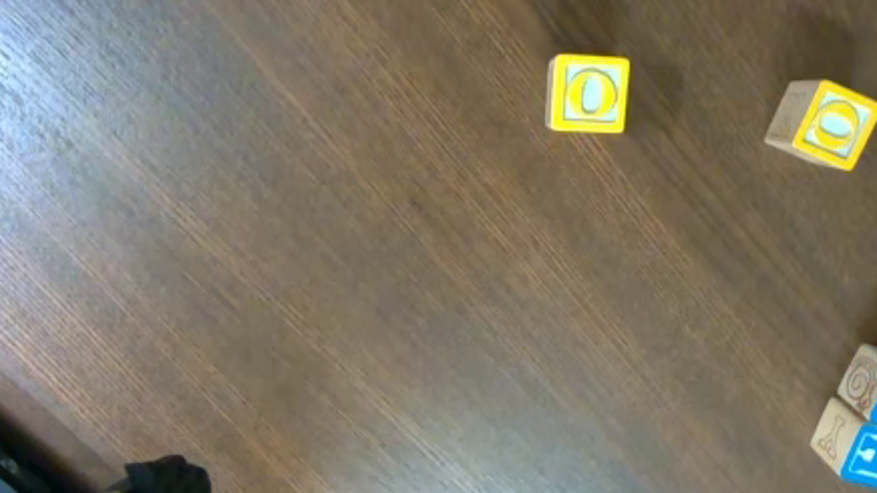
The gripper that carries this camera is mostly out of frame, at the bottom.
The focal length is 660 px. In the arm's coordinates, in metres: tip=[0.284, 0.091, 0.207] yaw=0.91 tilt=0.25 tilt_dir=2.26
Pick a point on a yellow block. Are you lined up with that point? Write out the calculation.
Yellow block: at (590, 79)
Where the gripper would land: (501, 234)
Offset right in the picture ≈ 0.036 m
Offset up in the picture ≈ 0.070 m
Picture right, in the arm's axes = (cos(yaw), sin(yaw)) = (cos(0.91), sin(0.91)) = (0.614, 0.790)
Picture up, in the arm's axes = (-sin(yaw), cos(yaw)) = (-0.790, 0.614)
Move = offset right * picture right + offset up * picture up = 0.036 * (0.614, 0.790) + 0.070 * (-0.790, 0.614) = (-0.033, 0.071) m
Goal = tip + move = (0.284, 0.091) + (-0.033, 0.071) = (0.251, 0.162) m
Length of the move = sqrt((-0.033)^2 + 0.071^2) = 0.078 m
Lined up (within 0.02 m)? 0.078 >= 0.02, so no
